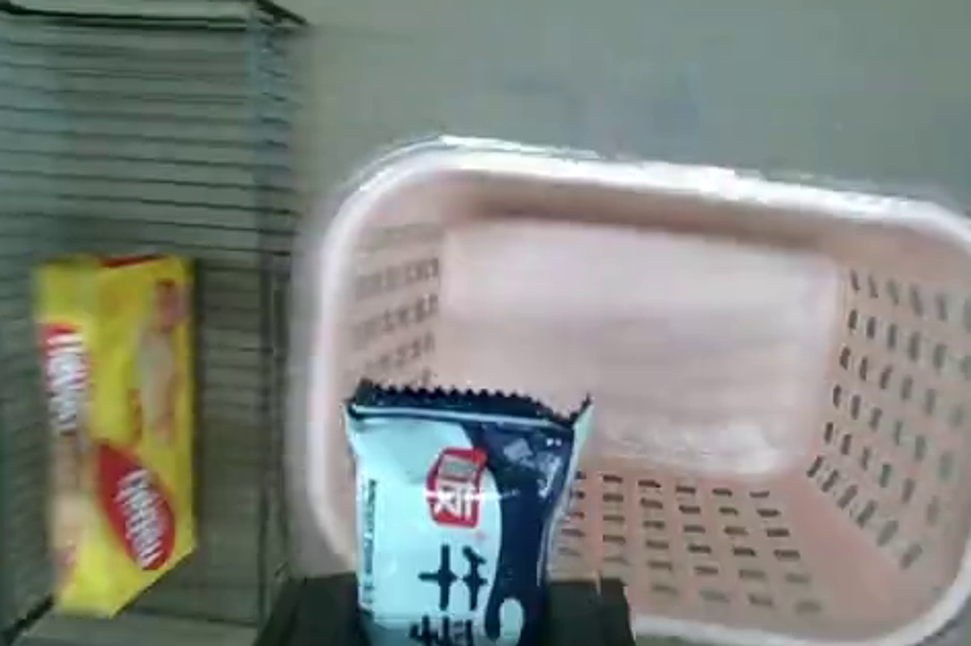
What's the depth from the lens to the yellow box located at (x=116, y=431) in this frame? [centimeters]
44.6 centimeters.

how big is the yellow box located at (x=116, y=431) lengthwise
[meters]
Roughly 0.204 meters at its longest.

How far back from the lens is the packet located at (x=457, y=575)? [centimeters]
Estimated at 11.9 centimeters.

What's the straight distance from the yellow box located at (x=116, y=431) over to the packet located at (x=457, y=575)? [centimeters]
They're about 39.1 centimeters apart.

